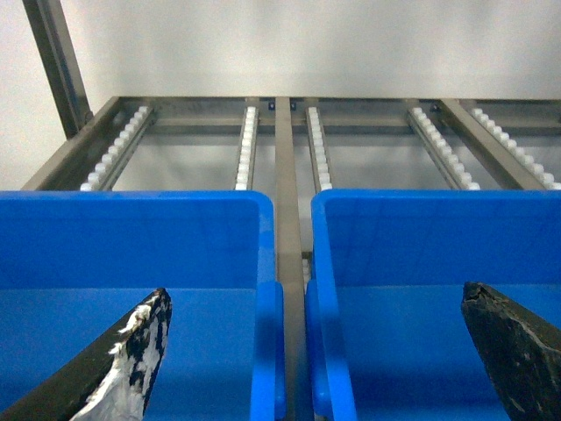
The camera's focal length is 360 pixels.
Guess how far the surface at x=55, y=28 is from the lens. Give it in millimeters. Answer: 717 millimeters.
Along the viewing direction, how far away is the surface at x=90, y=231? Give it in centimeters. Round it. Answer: Close to 41 centimeters.
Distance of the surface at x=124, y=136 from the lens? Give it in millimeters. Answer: Approximately 836 millimeters.
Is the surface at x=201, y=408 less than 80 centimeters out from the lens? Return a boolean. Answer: true
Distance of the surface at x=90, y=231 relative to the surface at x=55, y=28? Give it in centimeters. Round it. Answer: I get 57 centimeters.
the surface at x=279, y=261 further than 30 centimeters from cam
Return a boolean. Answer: true
